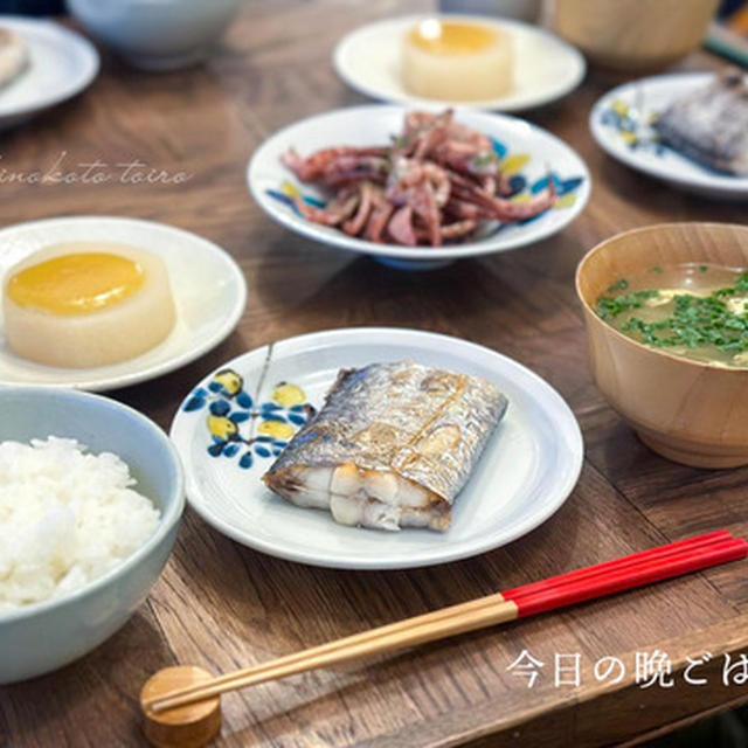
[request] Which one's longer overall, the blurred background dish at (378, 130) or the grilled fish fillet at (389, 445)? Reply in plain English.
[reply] The blurred background dish, by longest dimension.
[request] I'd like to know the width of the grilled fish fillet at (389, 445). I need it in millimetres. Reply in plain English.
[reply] I'd estimate 64 mm.
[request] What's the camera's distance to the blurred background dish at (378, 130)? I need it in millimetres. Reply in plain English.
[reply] Approximately 873 mm.
